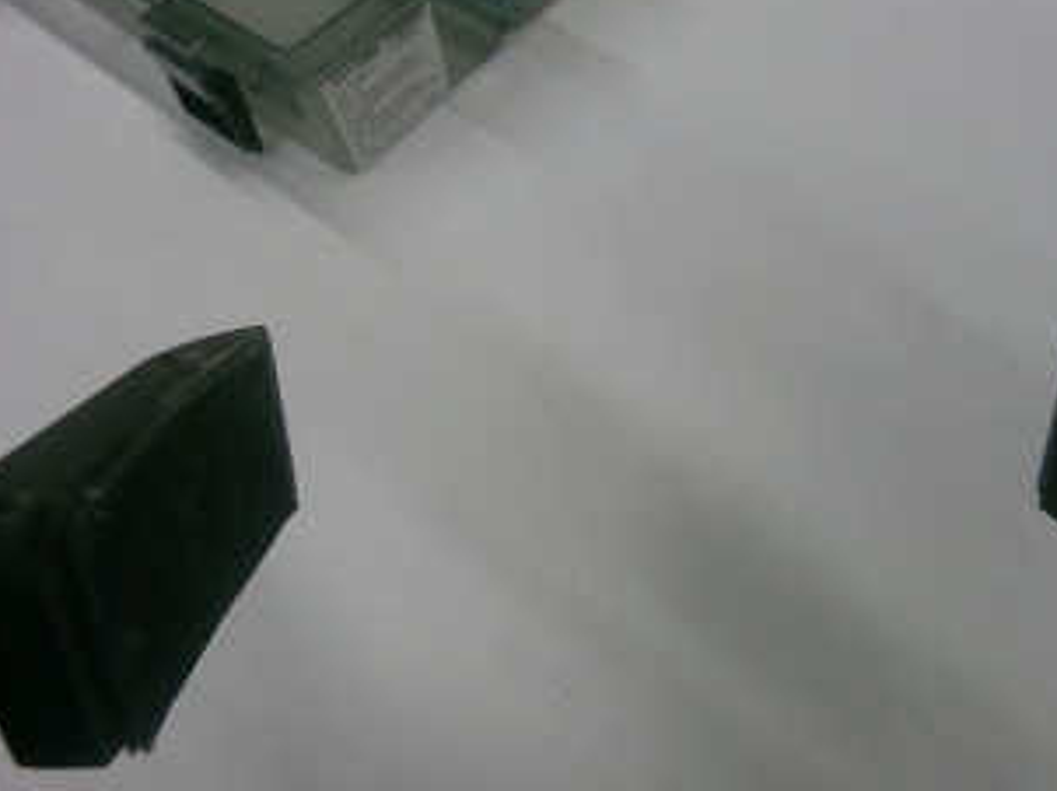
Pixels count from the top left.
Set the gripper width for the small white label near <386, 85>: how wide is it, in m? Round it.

roughly 0.03 m

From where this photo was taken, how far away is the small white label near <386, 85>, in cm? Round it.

roughly 18 cm

